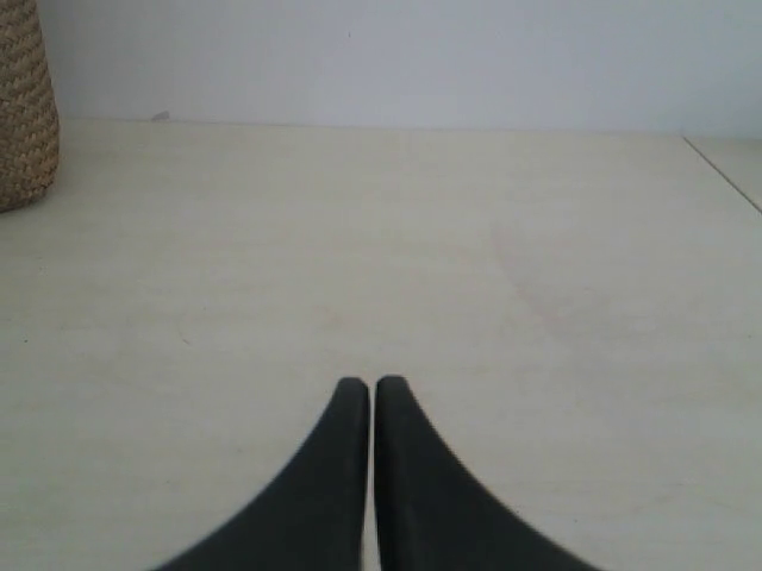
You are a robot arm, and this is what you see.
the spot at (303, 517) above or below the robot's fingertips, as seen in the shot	below
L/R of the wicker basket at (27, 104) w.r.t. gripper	left
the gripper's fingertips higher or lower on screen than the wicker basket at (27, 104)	lower
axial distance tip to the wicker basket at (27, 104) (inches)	14
